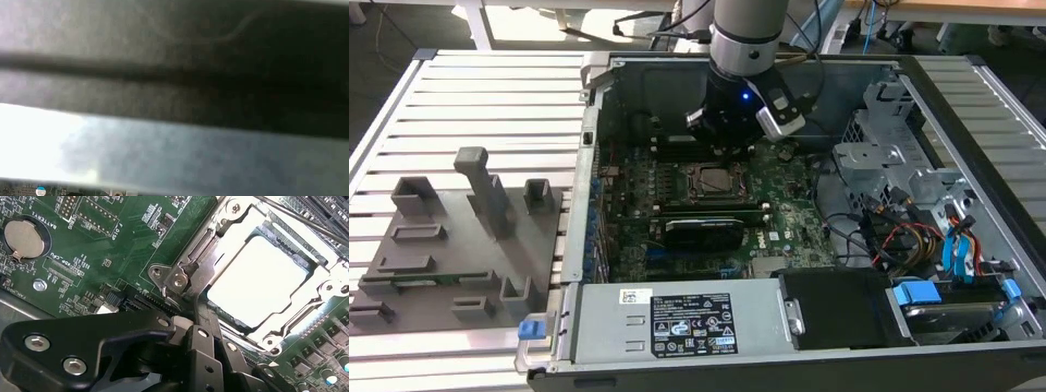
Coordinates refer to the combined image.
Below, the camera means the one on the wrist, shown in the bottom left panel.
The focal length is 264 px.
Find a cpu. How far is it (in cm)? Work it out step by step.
Location: (260, 281)
Edges: (234, 316), (283, 253)
Apparent size = √((283 − 234)² + (316 − 253)²) = 80 px
True size ≈ 4.3 cm
Depth = focal length × true size / apparent size = 264 × 4.3 / 80 = 14.2 cm
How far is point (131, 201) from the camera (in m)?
0.13
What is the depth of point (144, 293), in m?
0.16
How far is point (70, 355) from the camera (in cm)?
7.3
